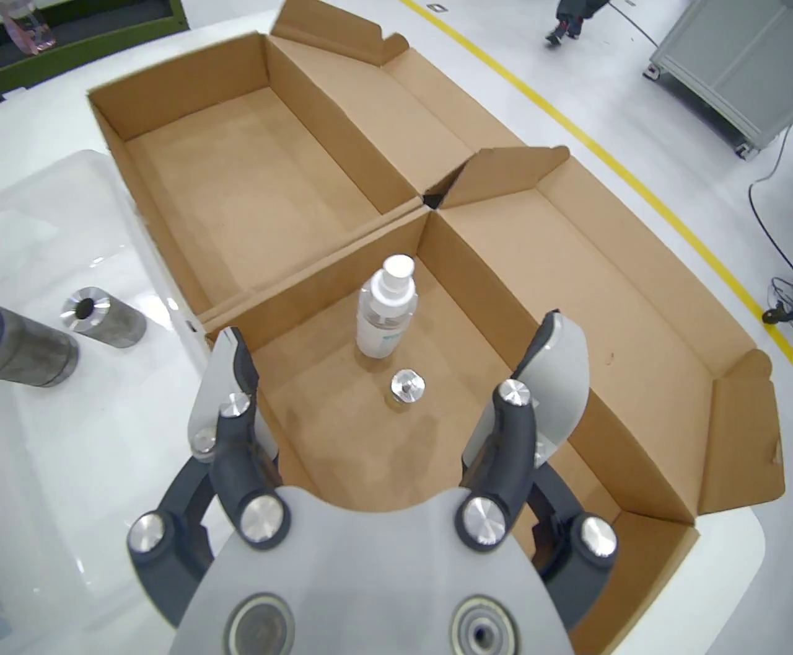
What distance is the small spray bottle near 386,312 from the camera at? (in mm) 180 mm.
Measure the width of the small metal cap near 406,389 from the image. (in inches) 1.2 in.
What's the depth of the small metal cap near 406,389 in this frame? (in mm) 252 mm.
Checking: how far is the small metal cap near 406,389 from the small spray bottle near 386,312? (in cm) 9.8 cm.
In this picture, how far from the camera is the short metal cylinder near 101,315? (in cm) 22.0 cm.
